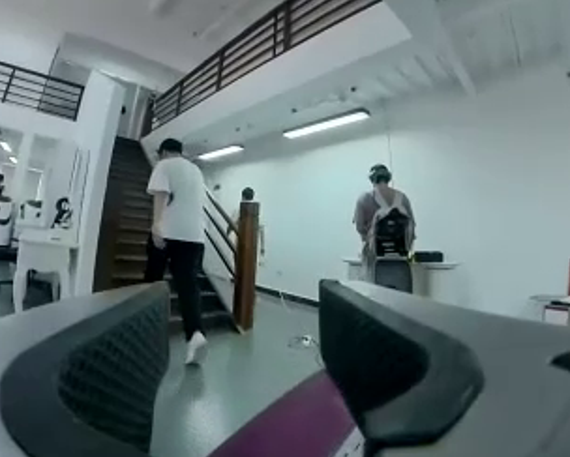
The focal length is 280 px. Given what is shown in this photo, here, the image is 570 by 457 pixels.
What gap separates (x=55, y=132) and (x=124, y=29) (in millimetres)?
3103

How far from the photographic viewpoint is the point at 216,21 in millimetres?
5711

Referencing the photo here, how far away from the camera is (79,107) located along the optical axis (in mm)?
4534

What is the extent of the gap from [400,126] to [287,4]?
2.01m

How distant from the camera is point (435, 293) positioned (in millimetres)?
2446

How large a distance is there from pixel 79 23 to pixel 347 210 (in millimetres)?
6844

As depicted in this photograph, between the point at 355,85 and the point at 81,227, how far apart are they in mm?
2983

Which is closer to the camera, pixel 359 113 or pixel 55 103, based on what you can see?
pixel 359 113

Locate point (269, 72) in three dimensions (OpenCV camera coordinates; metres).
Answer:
(-0.139, -1.655, 2.688)

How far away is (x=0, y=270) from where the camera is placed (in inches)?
112.62

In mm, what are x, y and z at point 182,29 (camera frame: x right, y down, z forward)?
(-2644, -5186, 5844)

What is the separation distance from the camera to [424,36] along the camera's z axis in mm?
1616

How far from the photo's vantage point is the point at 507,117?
2288 millimetres

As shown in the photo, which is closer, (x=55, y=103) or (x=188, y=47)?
(x=55, y=103)

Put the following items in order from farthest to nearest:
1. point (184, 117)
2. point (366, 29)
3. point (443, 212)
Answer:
point (184, 117) → point (443, 212) → point (366, 29)

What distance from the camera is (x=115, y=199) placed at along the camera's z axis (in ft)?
6.12

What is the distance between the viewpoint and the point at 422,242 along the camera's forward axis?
9.499 ft

